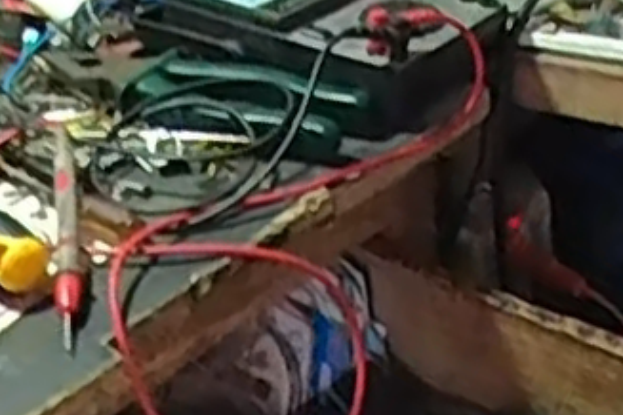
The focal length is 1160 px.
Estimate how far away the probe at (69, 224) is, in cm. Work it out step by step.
Endpoints: (68, 132), (66, 349)
True size ≈ 9.5 cm
Apparent size = √((68 − 66)² + (349 − 132)²) = 217 px
Distance = focal length × true size / apparent size = 1160 × 9.5 / 217 = 50.8 cm
